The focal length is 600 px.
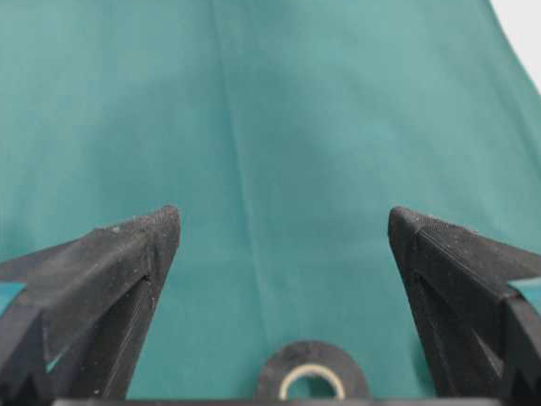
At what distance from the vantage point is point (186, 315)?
0.391 meters

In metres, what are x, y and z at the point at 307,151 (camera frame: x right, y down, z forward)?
(0.028, -0.038, 0.444)

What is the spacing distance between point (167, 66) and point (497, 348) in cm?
41.5

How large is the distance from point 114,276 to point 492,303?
2.77 inches

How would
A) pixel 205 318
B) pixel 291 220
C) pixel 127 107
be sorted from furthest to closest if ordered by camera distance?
pixel 127 107, pixel 291 220, pixel 205 318

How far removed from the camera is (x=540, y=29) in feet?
1.622

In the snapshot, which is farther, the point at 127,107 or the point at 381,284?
the point at 127,107

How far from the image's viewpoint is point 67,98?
46.2 centimetres

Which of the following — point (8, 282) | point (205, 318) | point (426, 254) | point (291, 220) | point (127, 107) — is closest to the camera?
point (8, 282)

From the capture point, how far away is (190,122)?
454 mm

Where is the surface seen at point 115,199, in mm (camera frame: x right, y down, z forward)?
(-110, -2, 426)

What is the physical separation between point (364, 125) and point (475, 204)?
0.328 feet

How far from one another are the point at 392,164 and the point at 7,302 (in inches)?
14.64

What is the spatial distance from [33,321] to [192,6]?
45.1 centimetres

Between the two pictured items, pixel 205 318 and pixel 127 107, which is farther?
pixel 127 107

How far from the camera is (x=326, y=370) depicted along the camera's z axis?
1.177 feet

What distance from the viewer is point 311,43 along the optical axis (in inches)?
19.16

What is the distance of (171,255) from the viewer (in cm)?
16.2

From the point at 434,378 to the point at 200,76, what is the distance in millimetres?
377

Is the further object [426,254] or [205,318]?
[205,318]

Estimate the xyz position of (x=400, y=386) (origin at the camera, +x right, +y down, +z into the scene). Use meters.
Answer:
(0.081, 0.114, 0.373)

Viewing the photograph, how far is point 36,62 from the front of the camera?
1.561ft

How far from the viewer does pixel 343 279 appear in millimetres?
402
